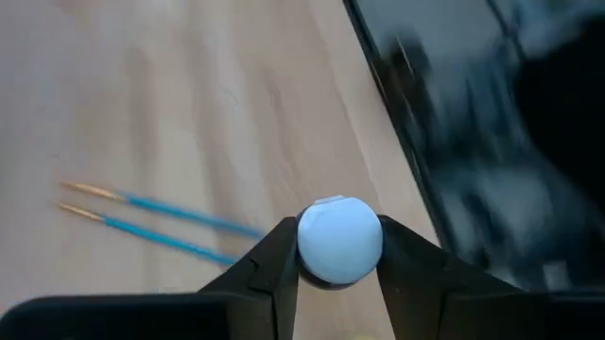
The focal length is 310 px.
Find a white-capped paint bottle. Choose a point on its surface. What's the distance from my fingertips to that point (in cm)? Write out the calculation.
Where the fingertips would meet: pixel (333, 226), depth ~ 11.0 cm
White-capped paint bottle: pixel (339, 240), depth ~ 9.3 cm
Forward = object depth - fingertip depth = 9.3 - 11.0 = -1.7 cm
Right of the fingertips ~ 0.1 cm
Down from the fingertips ~ 0.1 cm
Total distance = sqrt(forward**2 + right**2 + down**2) = sqrt((-1.7)**2 + 0.1**2 + 0.1**2) = 1.7 cm
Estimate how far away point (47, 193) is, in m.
0.21
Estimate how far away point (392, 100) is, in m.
0.31
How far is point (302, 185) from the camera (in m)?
0.26
